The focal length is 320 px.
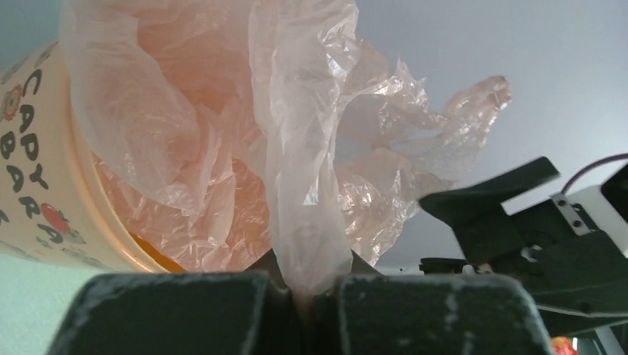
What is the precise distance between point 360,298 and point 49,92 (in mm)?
218

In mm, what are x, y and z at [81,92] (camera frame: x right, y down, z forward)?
(-121, -44, 162)

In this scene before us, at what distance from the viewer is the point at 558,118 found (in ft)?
2.12

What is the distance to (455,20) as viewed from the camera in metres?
0.64

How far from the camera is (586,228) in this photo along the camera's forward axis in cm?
24.9

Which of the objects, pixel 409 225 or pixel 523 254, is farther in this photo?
pixel 409 225

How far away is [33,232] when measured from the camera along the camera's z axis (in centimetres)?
21.8

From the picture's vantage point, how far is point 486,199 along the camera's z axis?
0.27 m

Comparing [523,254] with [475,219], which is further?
[475,219]

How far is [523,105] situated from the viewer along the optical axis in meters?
0.66

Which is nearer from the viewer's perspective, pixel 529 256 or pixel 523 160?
pixel 529 256

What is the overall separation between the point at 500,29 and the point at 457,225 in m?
0.52

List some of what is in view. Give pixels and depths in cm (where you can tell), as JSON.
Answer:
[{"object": "printed bin wall", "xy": [40, 186], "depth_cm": 18.7}, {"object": "film", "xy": [296, 148]}]

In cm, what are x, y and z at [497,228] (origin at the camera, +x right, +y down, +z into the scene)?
(16.2, 4.5, 28.1)

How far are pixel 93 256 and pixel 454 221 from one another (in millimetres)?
287

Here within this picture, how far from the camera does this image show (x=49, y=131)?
17.2 cm

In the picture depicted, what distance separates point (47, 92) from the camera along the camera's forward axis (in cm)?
17.6

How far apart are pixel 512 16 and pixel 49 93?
0.73m
